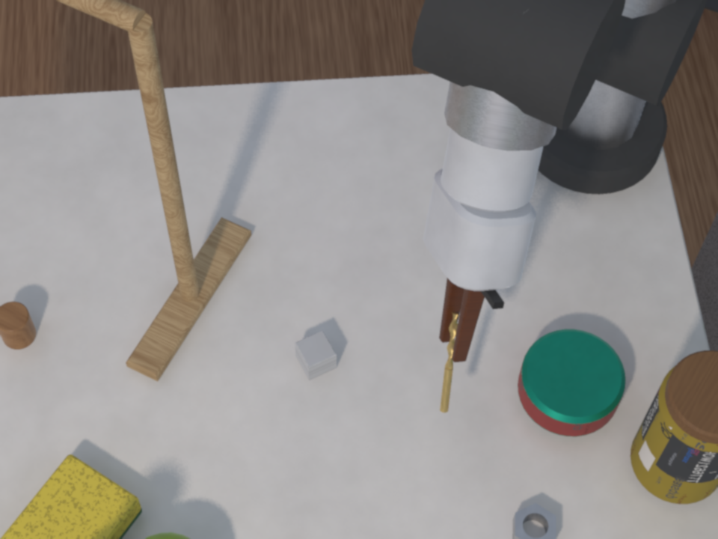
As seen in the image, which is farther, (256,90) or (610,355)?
(256,90)

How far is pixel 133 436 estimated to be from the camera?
111.9cm

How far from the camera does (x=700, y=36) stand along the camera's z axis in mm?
2171

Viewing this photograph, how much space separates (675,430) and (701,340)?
7.47 inches

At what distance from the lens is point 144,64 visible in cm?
88.6

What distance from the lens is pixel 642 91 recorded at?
111.2 cm

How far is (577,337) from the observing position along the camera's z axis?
113.2 centimetres

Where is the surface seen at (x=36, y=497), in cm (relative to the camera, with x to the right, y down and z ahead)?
(-25.0, 17.6, 106.4)

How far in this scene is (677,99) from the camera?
210.9 centimetres

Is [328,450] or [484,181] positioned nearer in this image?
[484,181]

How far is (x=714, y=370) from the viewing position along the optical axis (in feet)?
3.302

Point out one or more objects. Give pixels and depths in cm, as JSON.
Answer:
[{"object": "block", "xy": [315, 355], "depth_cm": 113.0}, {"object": "cylinder", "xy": [16, 326], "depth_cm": 112.8}]

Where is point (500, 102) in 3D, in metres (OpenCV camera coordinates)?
(0.092, -0.108, 0.888)

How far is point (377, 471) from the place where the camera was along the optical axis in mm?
1109

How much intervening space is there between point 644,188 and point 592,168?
0.064m

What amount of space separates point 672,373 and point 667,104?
3.845 feet

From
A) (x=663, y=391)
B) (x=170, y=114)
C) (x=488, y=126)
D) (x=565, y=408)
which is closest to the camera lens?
(x=488, y=126)

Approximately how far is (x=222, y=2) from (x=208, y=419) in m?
1.197
